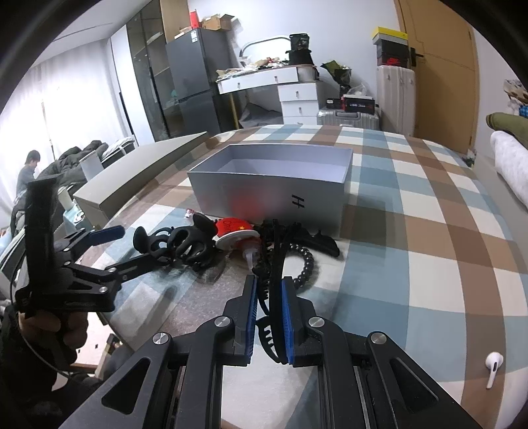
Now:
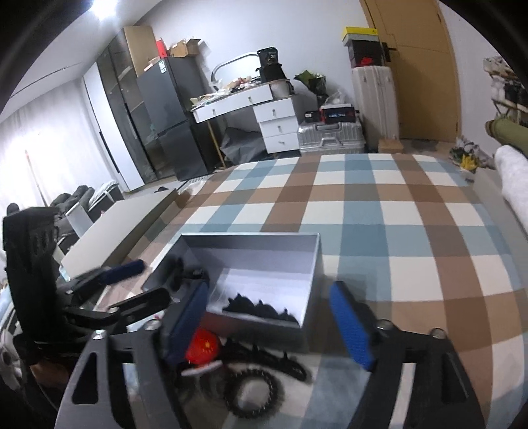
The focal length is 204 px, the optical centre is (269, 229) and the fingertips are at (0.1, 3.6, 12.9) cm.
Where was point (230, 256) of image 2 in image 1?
[269, 166]
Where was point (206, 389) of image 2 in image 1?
[241, 259]
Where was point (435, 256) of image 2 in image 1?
[437, 197]
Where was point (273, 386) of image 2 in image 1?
[309, 258]
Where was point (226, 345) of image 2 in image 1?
[262, 226]
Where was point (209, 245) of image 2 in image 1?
[251, 156]
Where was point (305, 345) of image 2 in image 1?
[337, 229]
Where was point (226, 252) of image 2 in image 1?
[264, 162]
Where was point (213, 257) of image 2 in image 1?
[251, 167]
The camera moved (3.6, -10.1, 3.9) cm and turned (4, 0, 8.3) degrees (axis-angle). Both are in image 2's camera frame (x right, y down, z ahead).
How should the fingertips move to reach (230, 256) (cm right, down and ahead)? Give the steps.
In image 1: (269, 166)
Lens distortion: small
With the camera's turn undone = (269, 166) rotated by (-4, 0, -8.3) degrees = (261, 182)
Disparity in y = 182 - 256 = -74 px
Pixels from centre = 182 - 229 = -47 px
Depth = (focal length · move down - pixels from centre · move ahead) / disparity = (204 · (-10.1) - (-47) · 3.9) / (-74) = (-2060.4 - (-183.3)) / (-74) = -1877.1 / (-74) = 25.4 cm
Right of the camera = (x - centre x) · depth / focal length = (230 - 269) · 25.4 / 204 = -4.9 cm
Down from the camera = (y - centre y) · depth / focal length = (256 - 229) · 25.4 / 204 = 3.4 cm
From the fingertips = (right, down, depth) - fingertips = (-4.9, 3.4, 25.4) - (0.1, 3.6, 12.9) = (-5.0, -0.2, 12.5) cm
Between the fingers? no
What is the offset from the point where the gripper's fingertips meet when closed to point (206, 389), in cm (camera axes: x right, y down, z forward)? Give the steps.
In image 1: (241, 259)
Lens distortion: too large to triangulate
Estimated depth ≈ 14.6 cm
Right of the camera ≈ -6.2 cm
Down from the camera ≈ 15.6 cm
From the fingertips = (right, down, depth) - fingertips = (-6.2, 15.6, 14.6) - (0.1, 3.6, 12.9) = (-6.3, 12.0, 1.7) cm
Between the fingers? no
